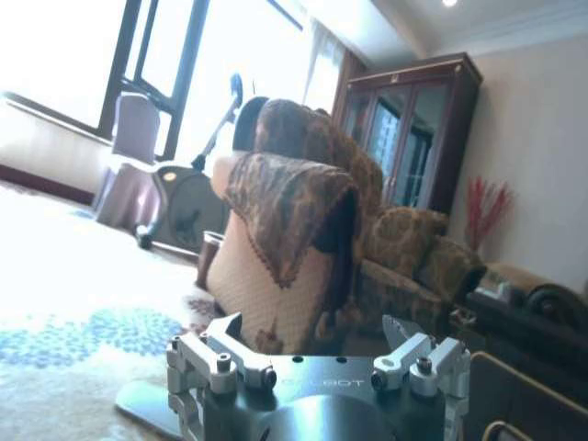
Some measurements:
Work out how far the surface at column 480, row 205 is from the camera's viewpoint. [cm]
274.0

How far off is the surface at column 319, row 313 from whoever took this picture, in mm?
1021

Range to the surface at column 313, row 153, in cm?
159.2

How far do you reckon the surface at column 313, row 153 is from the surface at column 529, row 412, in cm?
119.1

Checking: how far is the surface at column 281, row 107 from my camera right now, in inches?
61.0

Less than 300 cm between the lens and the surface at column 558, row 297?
Yes.

